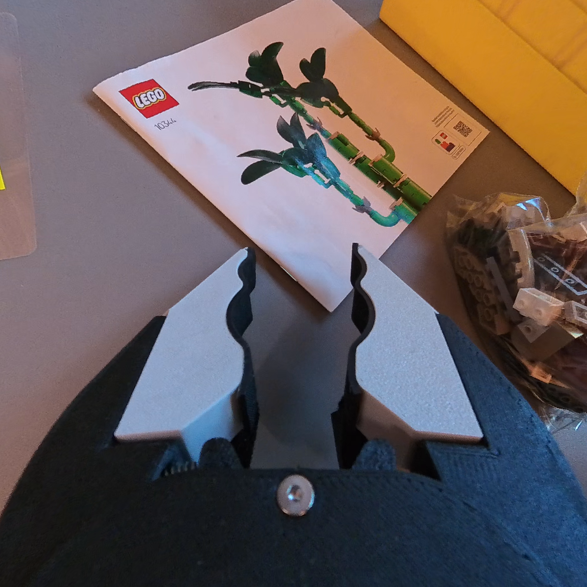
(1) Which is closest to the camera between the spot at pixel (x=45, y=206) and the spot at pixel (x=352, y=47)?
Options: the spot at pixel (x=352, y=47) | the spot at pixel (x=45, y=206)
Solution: the spot at pixel (x=45, y=206)
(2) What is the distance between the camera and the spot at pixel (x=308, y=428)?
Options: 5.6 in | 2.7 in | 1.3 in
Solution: 5.6 in
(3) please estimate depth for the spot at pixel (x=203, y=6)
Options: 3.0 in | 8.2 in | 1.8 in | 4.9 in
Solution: 8.2 in
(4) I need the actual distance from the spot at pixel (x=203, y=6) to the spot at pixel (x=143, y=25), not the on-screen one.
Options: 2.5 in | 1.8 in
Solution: 1.8 in
